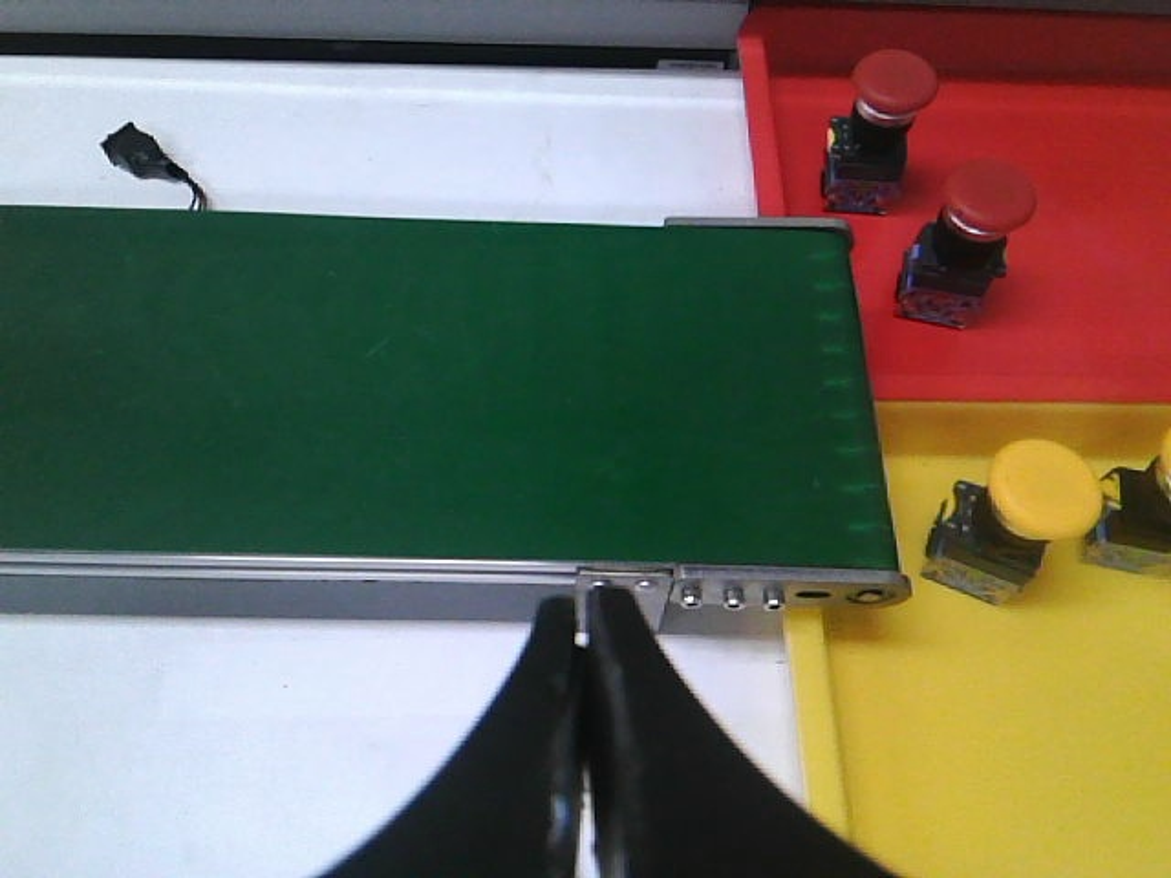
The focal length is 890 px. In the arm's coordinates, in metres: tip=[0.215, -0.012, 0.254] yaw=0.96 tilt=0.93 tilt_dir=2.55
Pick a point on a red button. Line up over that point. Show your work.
Red button: at (897, 83)
Spot straight below the gripper: (626, 874)
Offset right in the picture ≈ 0.138 m
Offset up in the picture ≈ 0.300 m
Picture right, in the arm's axes = (cos(yaw), sin(yaw)) = (cos(0.96), sin(0.96)) = (0.574, 0.819)
Picture up, in the arm's axes = (-sin(yaw), cos(yaw)) = (-0.819, 0.574)
Move = offset right × picture right + offset up × picture up = 0.138 × (0.574, 0.819) + 0.300 × (-0.819, 0.574) = (-0.166, 0.285) m
New position = tip + move = (0.215, -0.012) + (-0.166, 0.285) = (0.049, 0.273) m
Distance to move = √((-0.166)² + 0.285²) = 0.330 m
Already lined up (within 0.02 m)? 0.330 ≥ 0.02, so no
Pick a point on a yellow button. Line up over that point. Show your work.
Yellow button: at (1043, 489)
Spot straight below the gripper: (626, 874)
Offset right in the picture ≈ 0.147 m
Offset up in the picture ≈ 0.102 m
Picture right, in the arm's axes = (cos(yaw), sin(yaw)) = (cos(0.96), sin(0.96)) = (0.574, 0.819)
Picture up, in the arm's axes = (-sin(yaw), cos(yaw)) = (-0.819, 0.574)
Move = offset right × picture right + offset up × picture up = 0.147 × (0.574, 0.819) + 0.102 × (-0.819, 0.574) = (0.001, 0.179) m
New position = tip + move = (0.215, -0.012) + (0.001, 0.179) = (0.216, 0.167) m
Distance to move = √(0.001² + 0.179²) = 0.179 m
Already lined up (within 0.02 m)? 0.179 ≥ 0.02, so no
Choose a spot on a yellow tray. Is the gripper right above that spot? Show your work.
Yellow tray: at (981, 739)
Spot straight below the gripper: (626, 874)
Offset right in the picture ≈ 0.135 m
Offset up in the picture ≈ 0.039 m
Picture right, in the arm's axes = (cos(yaw), sin(yaw)) = (cos(0.96), sin(0.96)) = (0.574, 0.819)
Picture up, in the arm's axes = (-sin(yaw), cos(yaw)) = (-0.819, 0.574)
Move = offset right × picture right + offset up × picture up = 0.135 × (0.574, 0.819) + 0.039 × (-0.819, 0.574) = (0.046, 0.133) m
New position = tip + move = (0.215, -0.012) + (0.046, 0.133) = (0.261, 0.121) m
Distance to move = √(0.046² + 0.133²) = 0.141 m
Lined up (within 0.02 m)? 0.141 ≥ 0.02, so no
